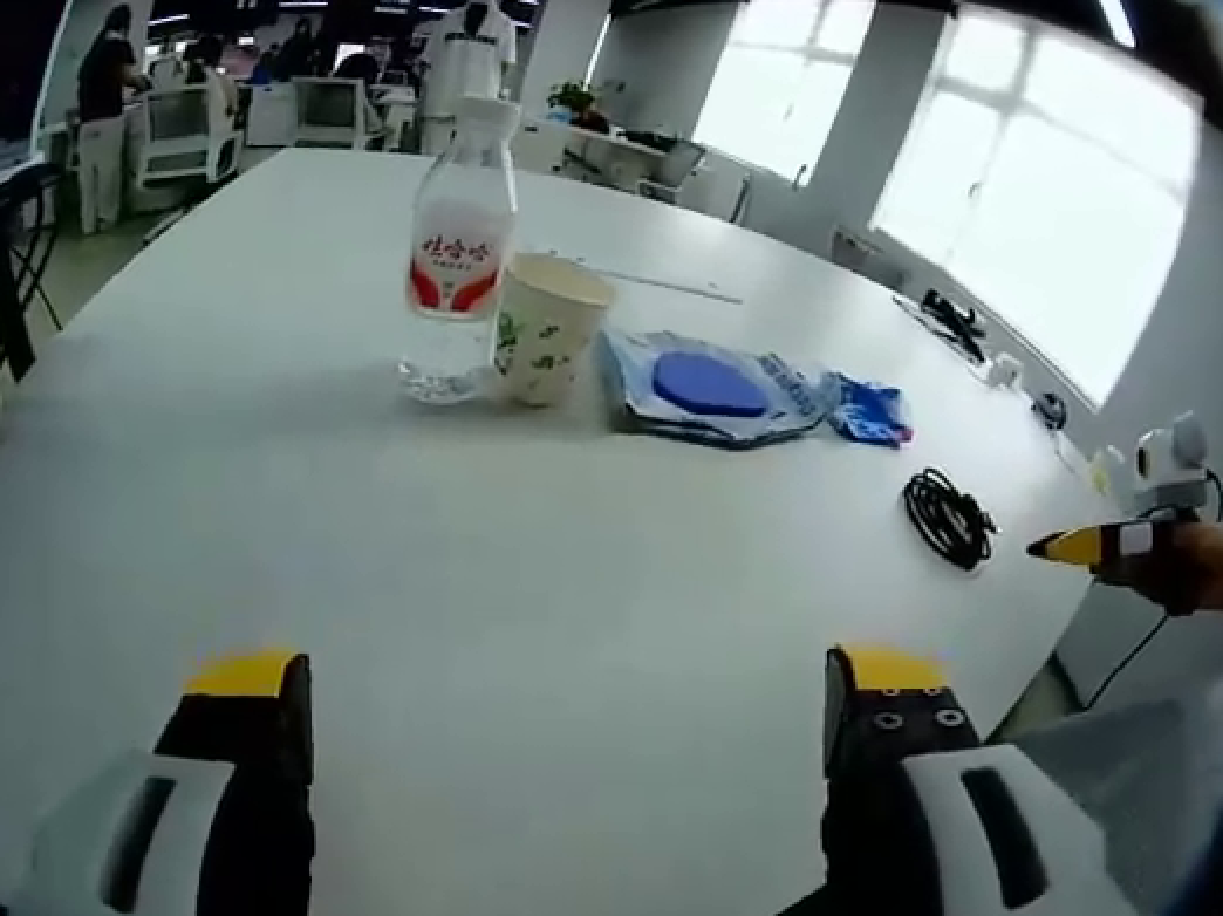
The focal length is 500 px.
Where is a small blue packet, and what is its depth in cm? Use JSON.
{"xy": [790, 404], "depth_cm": 40.0}
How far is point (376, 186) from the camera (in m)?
0.64
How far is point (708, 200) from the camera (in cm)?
372.6
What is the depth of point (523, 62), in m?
4.47
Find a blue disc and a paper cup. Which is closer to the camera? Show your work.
Blue disc: pixel (701, 385), depth ≈ 37.5 cm
Paper cup: pixel (556, 303), depth ≈ 26.3 cm
Compare the depths: 26.3 < 37.5
Answer: paper cup
